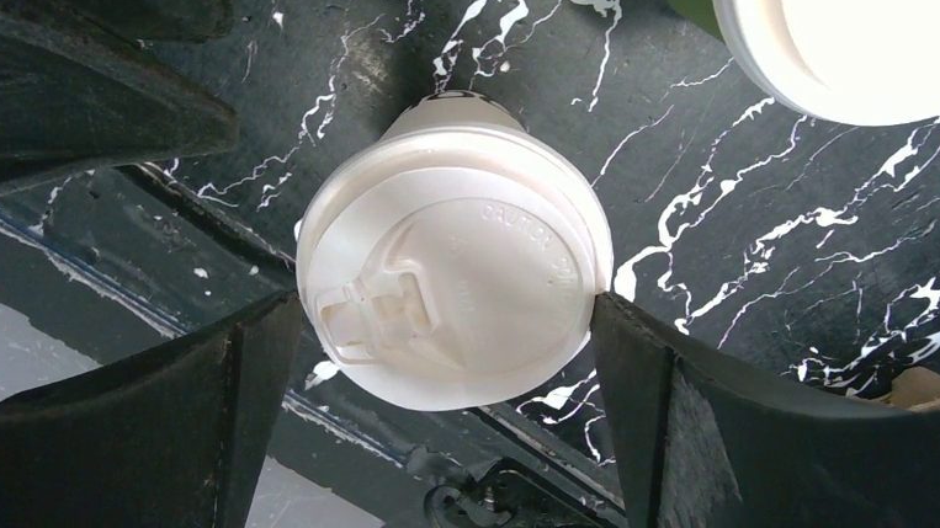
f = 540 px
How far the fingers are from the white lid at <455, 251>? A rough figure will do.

2 cm

